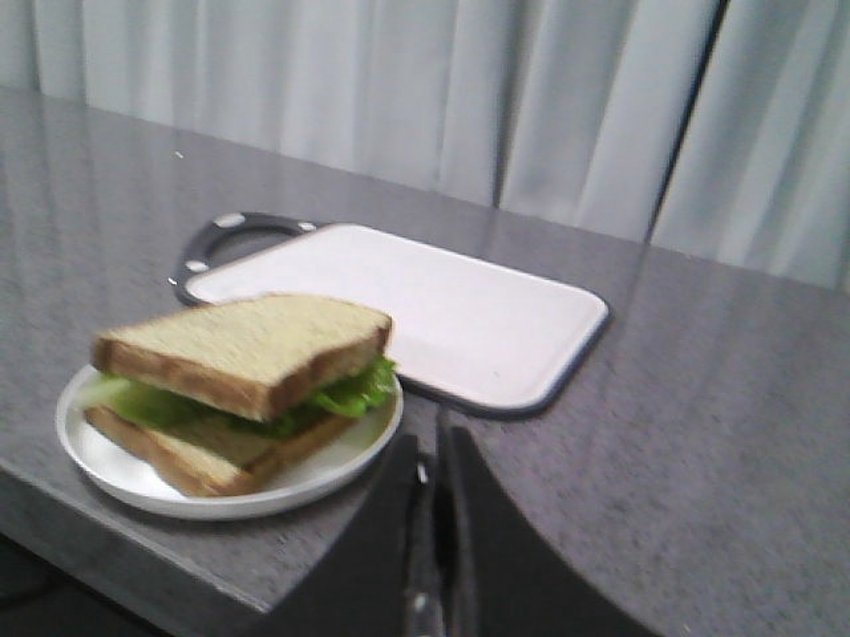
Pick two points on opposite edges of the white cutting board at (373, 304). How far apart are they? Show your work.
Physical span ≈ 30.7 cm
Endpoints: (228, 262), (573, 362)
Apparent span = √((573 - 228)² + (362 - 262)²) = 359 px
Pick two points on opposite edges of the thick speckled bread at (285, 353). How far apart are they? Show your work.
Physical span ≈ 13.2 cm
Endpoints: (136, 379), (387, 337)
Apparent span = √((387 - 136)² + (379 - 337)²) = 254 px
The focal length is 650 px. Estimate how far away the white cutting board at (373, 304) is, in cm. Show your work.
Distance = focal length × physical span / apparent span = 650 × 30.7 / 359 = 55.6 cm
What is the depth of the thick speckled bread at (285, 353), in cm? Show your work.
Distance = focal length × physical span / apparent span = 650 × 13.2 / 254 = 33.8 cm
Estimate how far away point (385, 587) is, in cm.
6.9
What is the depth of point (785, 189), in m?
0.70
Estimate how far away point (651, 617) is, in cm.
29.3
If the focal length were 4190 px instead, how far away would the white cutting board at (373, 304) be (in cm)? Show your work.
Distance = focal length × physical span / apparent span = 4190 × 30.7 / 359 = 358.3 cm
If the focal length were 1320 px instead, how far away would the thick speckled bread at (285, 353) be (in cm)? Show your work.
Distance = focal length × physical span / apparent span = 1320 × 13.2 / 254 = 68.6 cm
